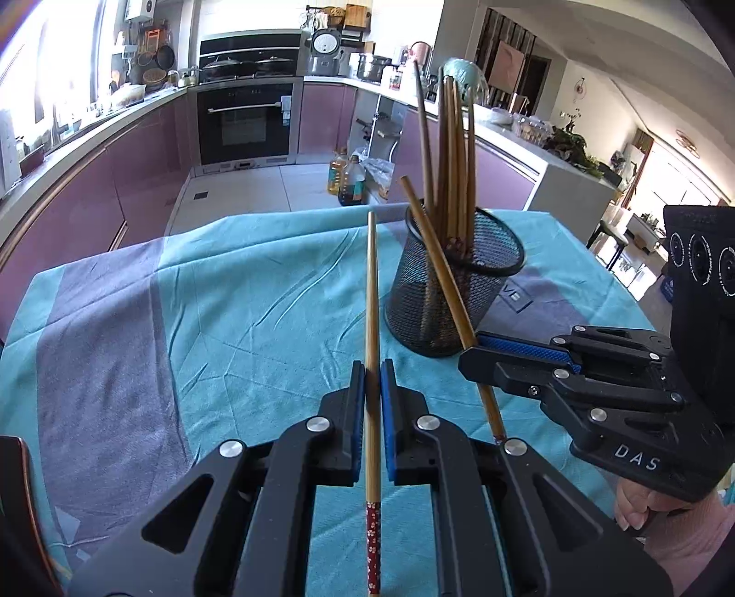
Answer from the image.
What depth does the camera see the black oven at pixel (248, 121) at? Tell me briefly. Looks like 1.7 metres.
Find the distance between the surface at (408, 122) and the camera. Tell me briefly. Close to 1.1 metres.
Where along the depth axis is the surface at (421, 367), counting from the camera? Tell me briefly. 0.2 metres from the camera.
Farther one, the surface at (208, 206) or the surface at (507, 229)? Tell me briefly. The surface at (208, 206) is further.
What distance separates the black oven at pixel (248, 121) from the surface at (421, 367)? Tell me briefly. Around 2.3 metres, point to point.
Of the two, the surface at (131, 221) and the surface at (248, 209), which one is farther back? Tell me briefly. The surface at (248, 209), it's more distant.
